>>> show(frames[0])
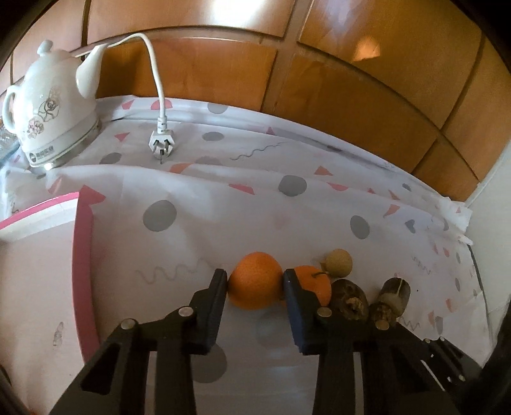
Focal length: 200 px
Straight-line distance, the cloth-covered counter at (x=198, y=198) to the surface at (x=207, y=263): 6 cm.
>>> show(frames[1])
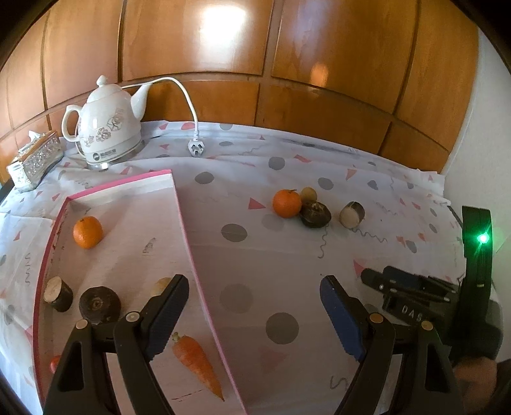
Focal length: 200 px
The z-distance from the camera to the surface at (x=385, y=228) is 28 cm.
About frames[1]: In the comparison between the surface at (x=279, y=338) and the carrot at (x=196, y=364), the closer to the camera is the carrot at (x=196, y=364).
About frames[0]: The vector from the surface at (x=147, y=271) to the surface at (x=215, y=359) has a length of 8 cm.
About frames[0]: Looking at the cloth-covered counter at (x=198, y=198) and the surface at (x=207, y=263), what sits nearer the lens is the surface at (x=207, y=263).
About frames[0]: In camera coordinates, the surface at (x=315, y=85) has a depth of 25 cm.
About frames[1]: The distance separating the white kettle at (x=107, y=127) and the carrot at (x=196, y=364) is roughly 39 cm.
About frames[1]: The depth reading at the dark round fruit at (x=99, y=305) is 12 cm.
